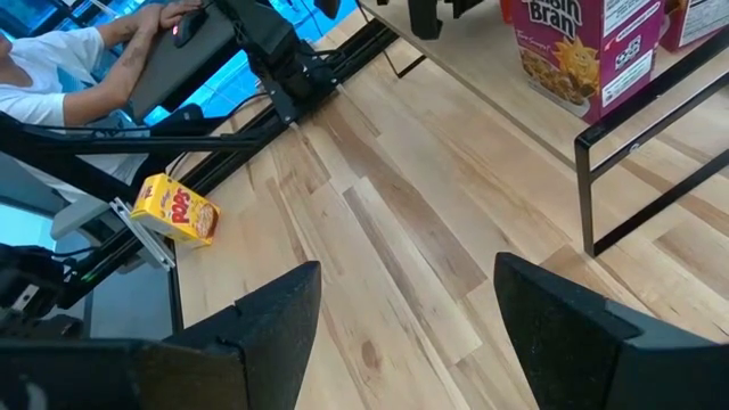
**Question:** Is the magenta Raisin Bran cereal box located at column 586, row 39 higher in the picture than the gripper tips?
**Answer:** yes

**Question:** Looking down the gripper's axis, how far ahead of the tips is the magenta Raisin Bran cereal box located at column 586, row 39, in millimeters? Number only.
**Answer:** 121

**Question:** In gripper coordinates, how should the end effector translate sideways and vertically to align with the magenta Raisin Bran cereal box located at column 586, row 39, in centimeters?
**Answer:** 10.5 to the right, then 7.0 up

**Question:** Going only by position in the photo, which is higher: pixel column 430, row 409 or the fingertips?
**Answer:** the fingertips

